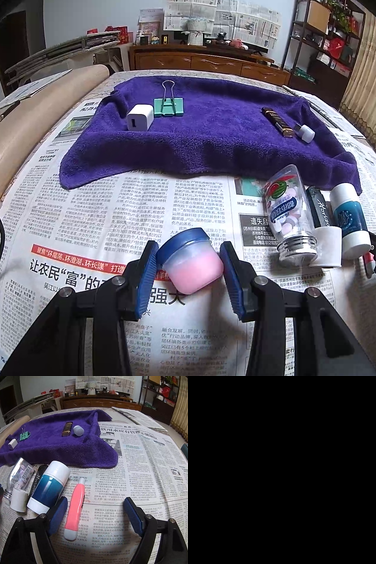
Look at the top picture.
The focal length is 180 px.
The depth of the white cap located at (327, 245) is 106 millimetres.
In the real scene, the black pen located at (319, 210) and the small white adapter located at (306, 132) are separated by 144 millimetres, point to point.
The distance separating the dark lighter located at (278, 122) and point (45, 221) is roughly 322 millimetres.
